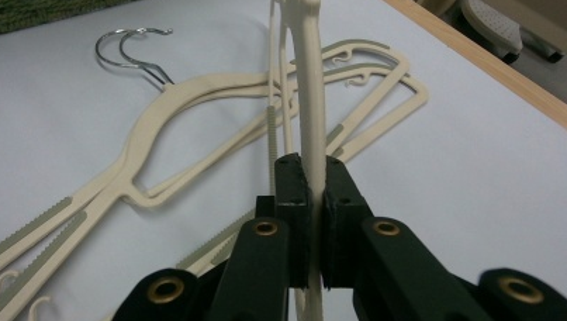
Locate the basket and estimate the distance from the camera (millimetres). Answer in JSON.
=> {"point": null, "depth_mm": null}
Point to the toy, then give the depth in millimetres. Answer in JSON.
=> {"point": null, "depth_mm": null}
